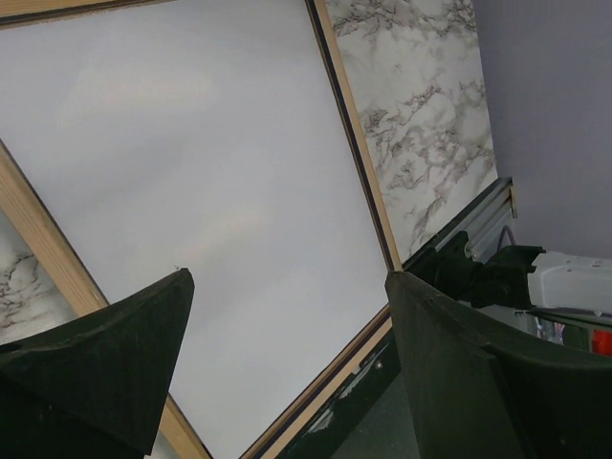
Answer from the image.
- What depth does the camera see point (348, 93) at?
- 42.1 cm
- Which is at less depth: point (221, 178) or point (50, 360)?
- point (50, 360)
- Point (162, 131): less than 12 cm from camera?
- no
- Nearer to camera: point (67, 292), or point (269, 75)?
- point (67, 292)
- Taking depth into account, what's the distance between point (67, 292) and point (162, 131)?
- 14.1 cm
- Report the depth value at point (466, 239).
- 64.4 cm
